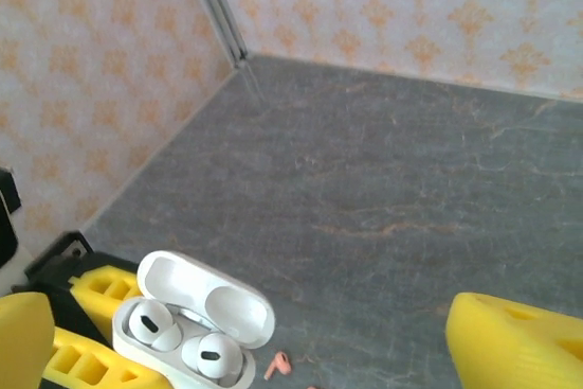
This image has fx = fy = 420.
Q: If you covered the half of the photo that does show the lid, which half would stay visible, left or right?
A) right B) left
A: A)
Q: Which border of the frame, left or right, lies furthest from the white earbud at (x=153, y=325)?
A) left B) right
A: B)
